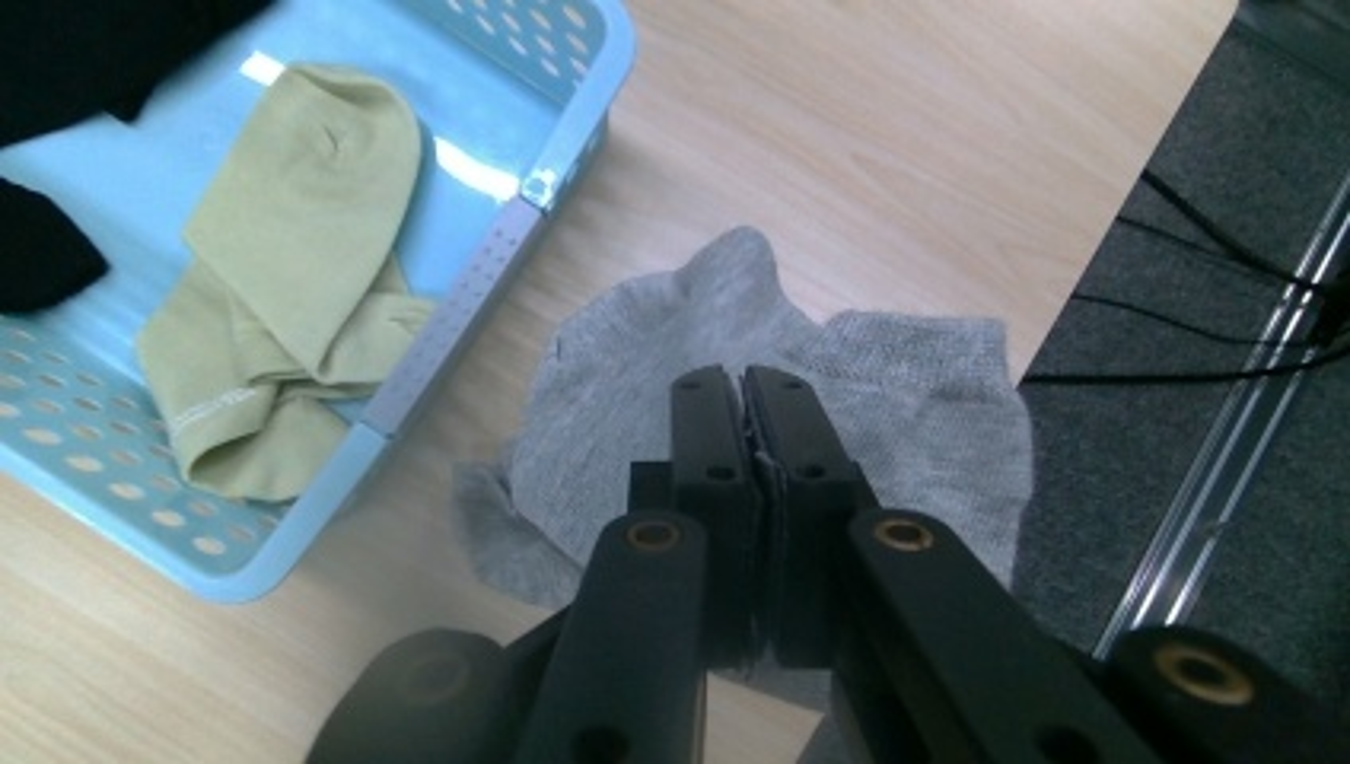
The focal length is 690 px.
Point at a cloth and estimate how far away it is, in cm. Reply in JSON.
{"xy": [284, 326], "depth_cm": 25.9}
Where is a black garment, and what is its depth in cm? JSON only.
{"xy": [90, 52], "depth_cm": 26.8}
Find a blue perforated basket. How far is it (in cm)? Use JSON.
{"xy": [507, 68], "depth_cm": 28.3}
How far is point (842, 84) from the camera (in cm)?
29.1
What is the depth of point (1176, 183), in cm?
96.0
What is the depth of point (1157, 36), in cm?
29.6
